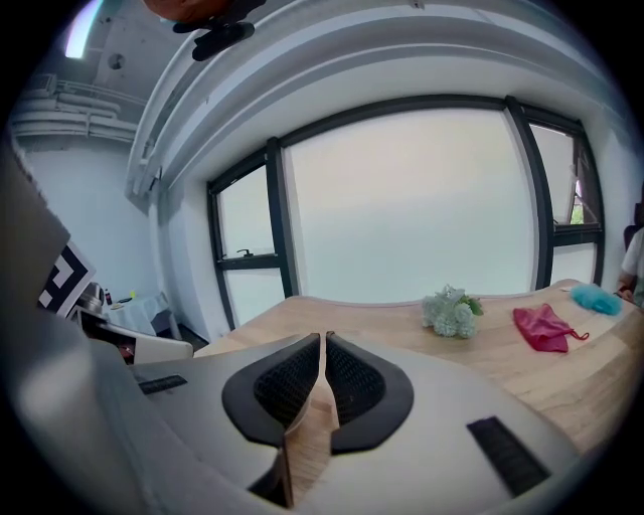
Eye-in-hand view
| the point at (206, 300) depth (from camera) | 1.205 meters. |
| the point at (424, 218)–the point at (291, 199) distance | 0.820 meters. |
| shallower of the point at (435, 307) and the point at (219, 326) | The point at (435, 307). |
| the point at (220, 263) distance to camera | 1.318 meters. |
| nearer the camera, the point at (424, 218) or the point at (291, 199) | The point at (424, 218). |
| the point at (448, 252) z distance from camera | 0.660 meters. |
